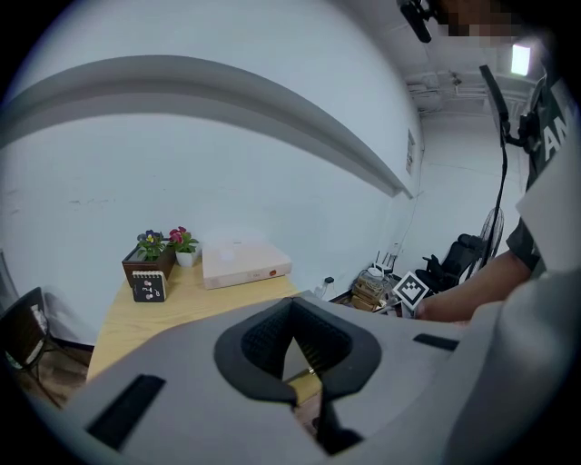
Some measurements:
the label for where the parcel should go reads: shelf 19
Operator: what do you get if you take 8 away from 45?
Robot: 37
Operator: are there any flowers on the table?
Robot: yes, there are some flowers on the table.
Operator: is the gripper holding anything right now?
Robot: no, its jaws look empty.
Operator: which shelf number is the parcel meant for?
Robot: it's meant for shelf 19.
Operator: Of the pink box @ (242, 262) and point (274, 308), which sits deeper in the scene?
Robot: pink box @ (242, 262)
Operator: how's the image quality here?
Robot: wide fisheye view, dark corners, a bit soft
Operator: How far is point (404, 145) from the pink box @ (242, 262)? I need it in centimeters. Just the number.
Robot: 190.1
